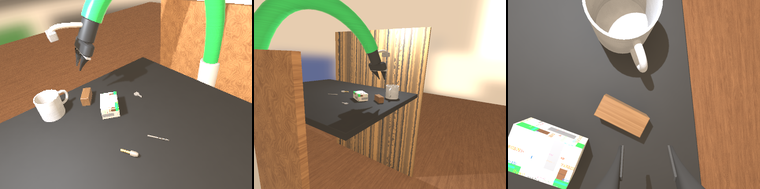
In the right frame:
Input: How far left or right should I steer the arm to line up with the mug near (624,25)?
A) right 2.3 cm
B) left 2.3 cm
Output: B) left 2.3 cm
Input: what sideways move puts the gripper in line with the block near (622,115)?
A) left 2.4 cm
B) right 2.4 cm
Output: A) left 2.4 cm
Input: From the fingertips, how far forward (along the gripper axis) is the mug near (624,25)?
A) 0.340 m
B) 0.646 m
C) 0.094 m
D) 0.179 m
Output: D) 0.179 m
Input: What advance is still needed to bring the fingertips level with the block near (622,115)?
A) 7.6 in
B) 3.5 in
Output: B) 3.5 in
